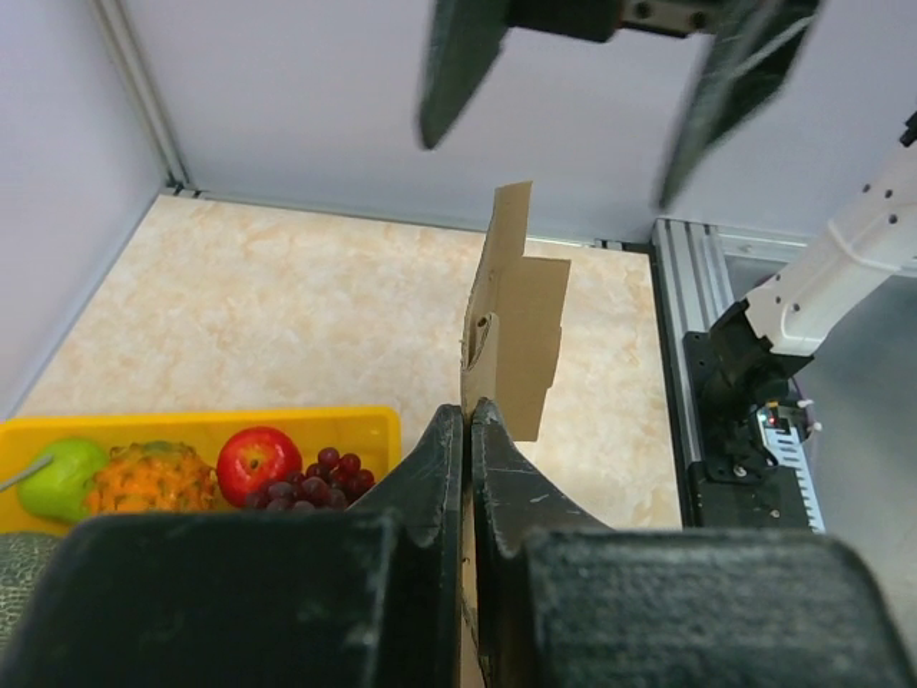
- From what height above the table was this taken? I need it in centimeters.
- 54.8 cm.
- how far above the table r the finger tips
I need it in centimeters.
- 41.7 cm.
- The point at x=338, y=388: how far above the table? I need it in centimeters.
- 0.0 cm.
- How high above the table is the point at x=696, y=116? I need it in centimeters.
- 47.2 cm.
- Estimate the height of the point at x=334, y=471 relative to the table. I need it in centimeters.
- 6.0 cm.
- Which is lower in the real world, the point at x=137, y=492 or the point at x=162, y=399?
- The point at x=162, y=399.
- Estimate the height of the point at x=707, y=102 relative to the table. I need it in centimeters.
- 47.5 cm.
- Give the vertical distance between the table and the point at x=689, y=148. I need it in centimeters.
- 46.6 cm.
